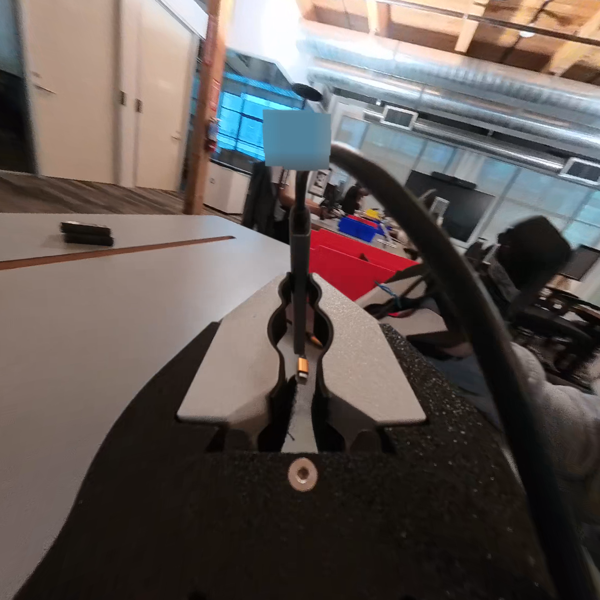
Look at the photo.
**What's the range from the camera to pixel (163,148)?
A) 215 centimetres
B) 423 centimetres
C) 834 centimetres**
B

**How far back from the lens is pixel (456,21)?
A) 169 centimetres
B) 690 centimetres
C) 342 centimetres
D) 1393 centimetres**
C

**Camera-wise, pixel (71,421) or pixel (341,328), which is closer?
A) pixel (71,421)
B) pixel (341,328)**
B

